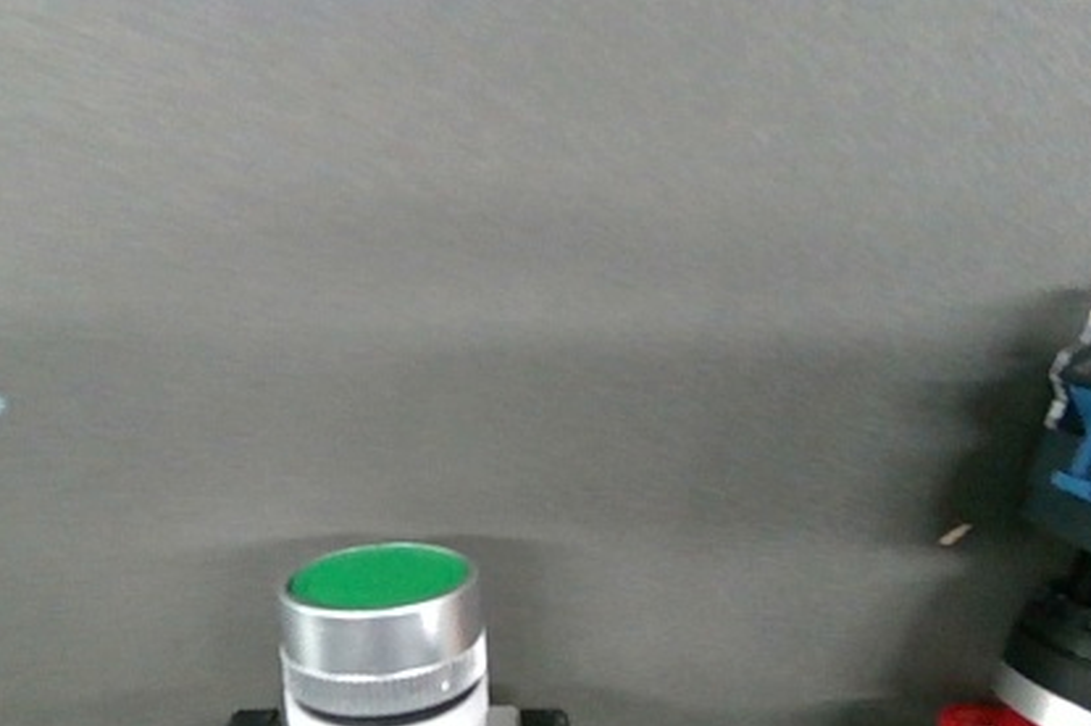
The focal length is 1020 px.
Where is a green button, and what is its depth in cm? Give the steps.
Position in the image: (385, 574)
Edge pixels: (295, 576), (469, 576)
Apparent size = 469 - 295 = 174 px
True size ≈ 2.4 cm
Distance from the camera = focal length × true size / apparent size = 1020 × 2.4 / 174 = 14.1 cm
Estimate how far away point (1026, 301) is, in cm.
15.3
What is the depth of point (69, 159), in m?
0.15
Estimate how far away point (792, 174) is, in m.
0.15
